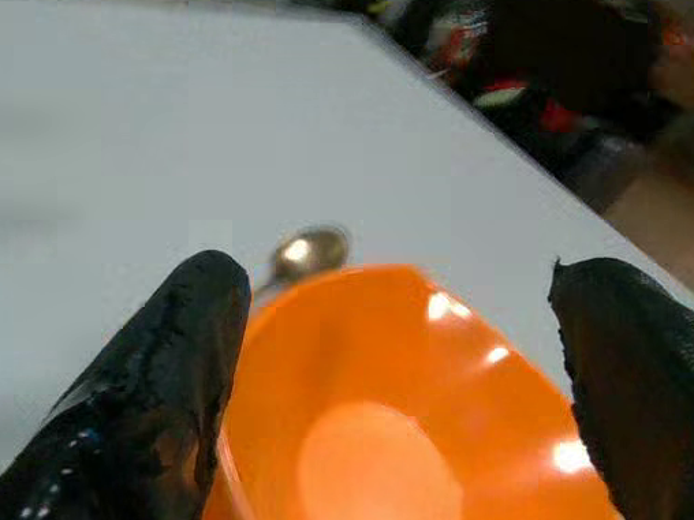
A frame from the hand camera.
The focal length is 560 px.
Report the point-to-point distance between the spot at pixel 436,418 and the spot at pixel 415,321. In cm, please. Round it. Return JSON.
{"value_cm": 5}
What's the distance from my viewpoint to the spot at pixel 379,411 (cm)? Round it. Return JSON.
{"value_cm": 29}
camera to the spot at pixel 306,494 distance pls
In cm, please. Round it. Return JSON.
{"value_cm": 24}
